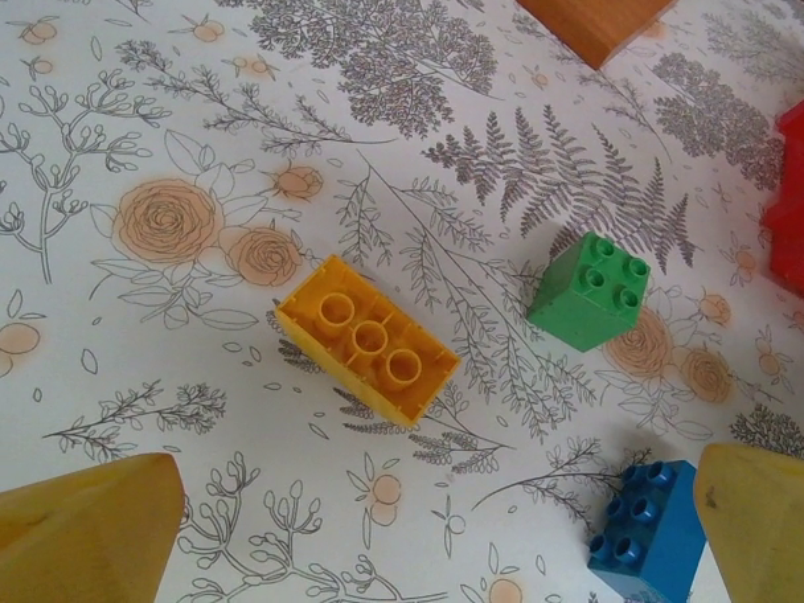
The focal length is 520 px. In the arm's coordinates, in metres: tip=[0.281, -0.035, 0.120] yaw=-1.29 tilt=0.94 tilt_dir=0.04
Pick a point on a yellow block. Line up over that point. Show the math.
Yellow block: pixel (368, 343)
Where the gripper would land: (345, 505)
Offset right in the image ≈ 0.003 m
Offset up in the image ≈ 0.056 m
Image right, in the arm's axes = (cos(yaw), sin(yaw)) = (cos(-1.29), sin(-1.29)) = (0.277, -0.961)
Image up, in the arm's axes = (-sin(yaw), cos(yaw)) = (0.961, 0.277)
Move = offset right · image right + offset up · image up = 0.003 · (0.277, -0.961) + 0.056 · (0.961, 0.277) = (0.055, 0.013) m
Goal = tip + move = (0.281, -0.035) + (0.055, 0.013) = (0.336, -0.022) m
Length of the move = √(0.055² + 0.013²) = 0.057 m
Lined up before the move (within 0.02 m)? 0.057 ≥ 0.02, so no
